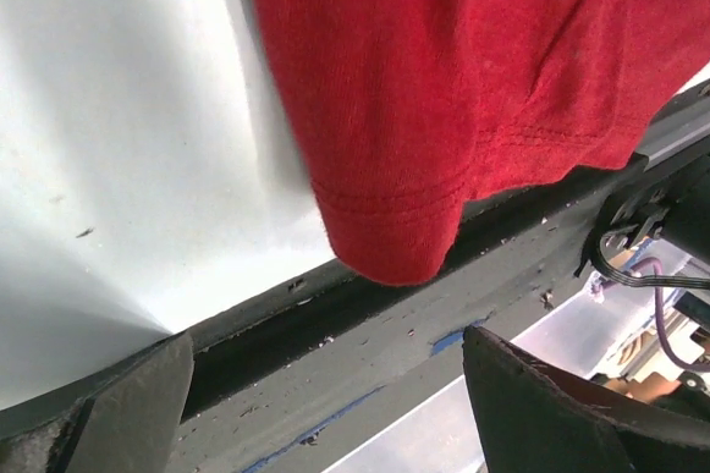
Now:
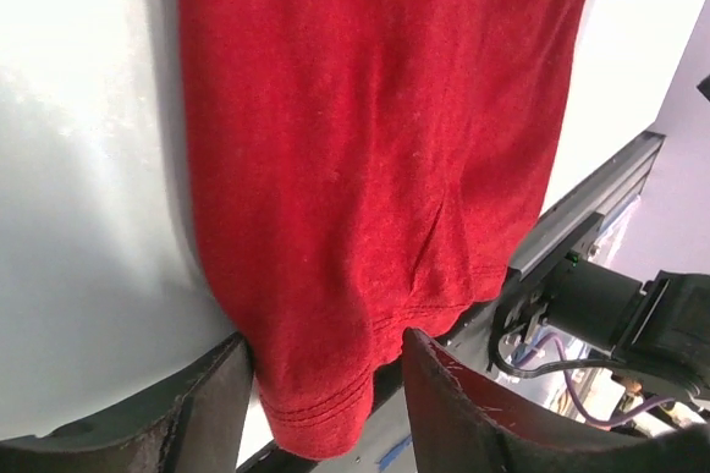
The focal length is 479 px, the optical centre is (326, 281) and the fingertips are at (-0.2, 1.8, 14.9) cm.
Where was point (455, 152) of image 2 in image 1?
out of view
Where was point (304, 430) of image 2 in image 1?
[373, 233]
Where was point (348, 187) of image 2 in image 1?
out of view
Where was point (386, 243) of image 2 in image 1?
out of view
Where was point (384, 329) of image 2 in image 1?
[482, 146]
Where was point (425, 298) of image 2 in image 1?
[546, 115]
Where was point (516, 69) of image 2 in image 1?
out of view
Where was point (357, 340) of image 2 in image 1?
[461, 123]
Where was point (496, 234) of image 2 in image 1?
[656, 59]
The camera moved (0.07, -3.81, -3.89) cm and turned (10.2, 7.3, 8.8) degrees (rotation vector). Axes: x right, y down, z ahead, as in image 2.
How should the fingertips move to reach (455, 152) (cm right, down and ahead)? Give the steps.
Same point in image 1: out of view, so can't triangulate
Estimated depth ≈ 17.9 cm
Right of the camera = (x - centre x) * depth / focal length = (455 - 326) * 17.9 / 479 = 4.8 cm
Down from the camera = (y - centre y) * depth / focal length = (152 - 281) * 17.9 / 479 = -4.8 cm
From the fingertips = (right, down, depth) - fingertips = (4.8, -4.8, 17.9) - (-0.2, 1.8, 14.9) = (5.0, -6.6, 3.0) cm
Between the fingers? no
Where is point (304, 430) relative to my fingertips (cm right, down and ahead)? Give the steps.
Same point in image 1: (373, 233)
Lens distortion: small
With the camera's turn undone = (373, 233) rotated by (-10.2, -7.3, -8.8) degrees = (311, 316)
Disparity in y = 316 - 430 = -114 px
Pixels from centre = 316 - 281 = 35 px
Depth = (focal length * move down - pixels from centre * move ahead) / disparity = (479 * (-3.81) - 35 * (-3.89)) / (-114) = (-1824.99 - (-136.15)) / (-114) = -1688.84 / (-114) = 14.8 cm
Right of the camera = (x - centre x) * depth / focal length = (304 - 326) * 14.8 / 479 = -0.7 cm
Down from the camera = (y - centre y) * depth / focal length = (430 - 281) * 14.8 / 479 = 4.6 cm
From the fingertips = (right, down, depth) - fingertips = (-0.7, 4.6, 14.8) - (-0.2, 1.8, 14.9) = (-0.5, 2.8, -0.1) cm
Between the fingers? maybe
